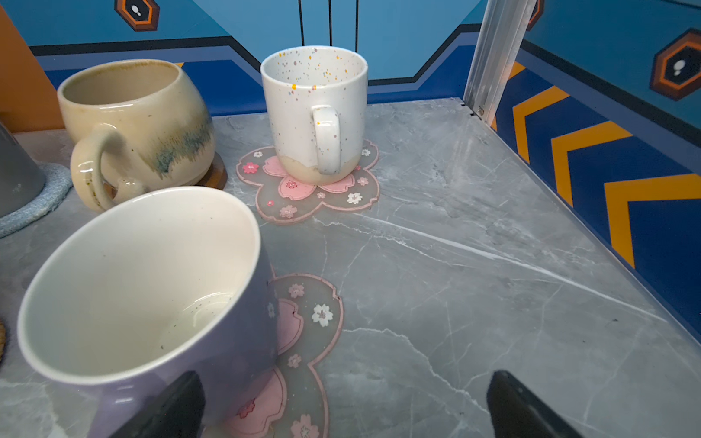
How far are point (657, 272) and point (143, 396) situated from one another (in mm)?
388

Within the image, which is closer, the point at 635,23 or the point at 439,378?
the point at 439,378

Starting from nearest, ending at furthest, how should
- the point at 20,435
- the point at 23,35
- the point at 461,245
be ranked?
the point at 20,435 → the point at 461,245 → the point at 23,35

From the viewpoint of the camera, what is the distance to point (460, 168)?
12.40 inches

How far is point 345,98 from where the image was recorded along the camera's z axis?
0.744 feet

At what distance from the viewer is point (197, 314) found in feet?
0.628

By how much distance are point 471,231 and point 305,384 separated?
176 millimetres

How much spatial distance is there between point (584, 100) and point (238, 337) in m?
0.394

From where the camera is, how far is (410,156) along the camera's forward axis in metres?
0.329

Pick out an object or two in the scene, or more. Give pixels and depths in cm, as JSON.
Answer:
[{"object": "lavender cup", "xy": [141, 291], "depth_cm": 16.1}, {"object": "pink flower coaster", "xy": [299, 202], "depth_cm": 27.2}, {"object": "brown disc", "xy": [217, 176], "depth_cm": 28.1}]

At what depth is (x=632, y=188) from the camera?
0.921 ft

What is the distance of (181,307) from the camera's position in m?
0.191

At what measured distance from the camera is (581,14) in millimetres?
311

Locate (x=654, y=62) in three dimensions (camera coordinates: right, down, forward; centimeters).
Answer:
(25.9, -12.4, 25.4)

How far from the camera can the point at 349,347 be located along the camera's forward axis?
184 mm

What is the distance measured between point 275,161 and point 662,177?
1.171 ft

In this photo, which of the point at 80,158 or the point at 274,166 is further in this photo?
the point at 274,166

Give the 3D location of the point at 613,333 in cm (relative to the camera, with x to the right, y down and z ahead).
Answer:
(17.3, 7.0, 19.4)
